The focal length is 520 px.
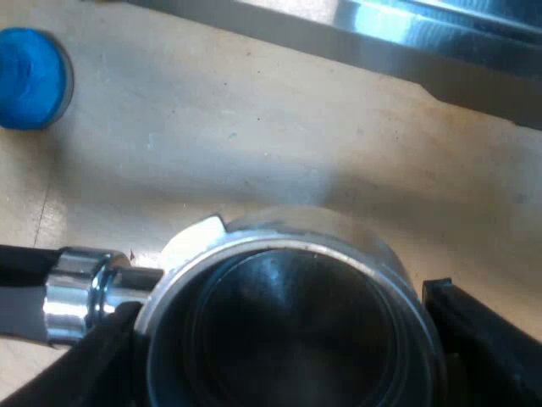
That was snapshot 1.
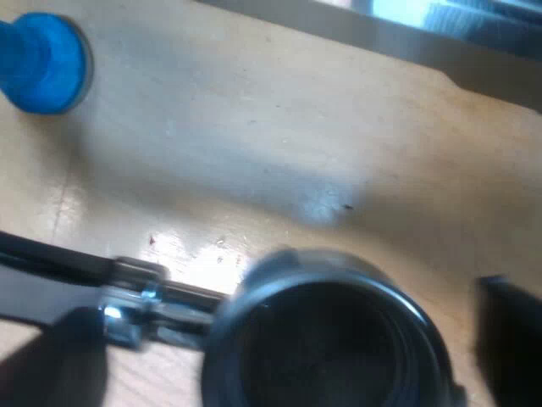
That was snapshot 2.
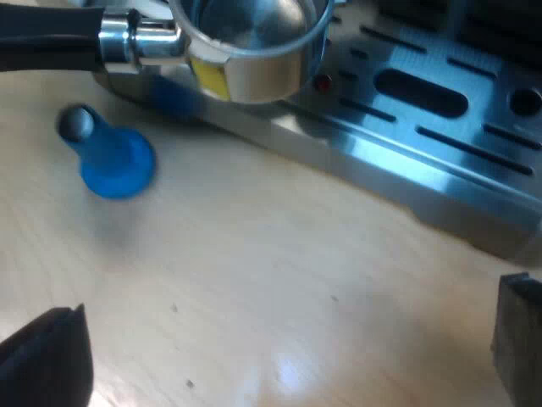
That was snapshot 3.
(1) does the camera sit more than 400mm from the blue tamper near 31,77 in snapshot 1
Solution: no
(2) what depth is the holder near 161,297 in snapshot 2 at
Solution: 145mm
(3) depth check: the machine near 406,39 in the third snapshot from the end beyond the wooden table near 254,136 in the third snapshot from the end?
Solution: no
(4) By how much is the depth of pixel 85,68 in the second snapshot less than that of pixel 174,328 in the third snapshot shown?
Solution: 71mm
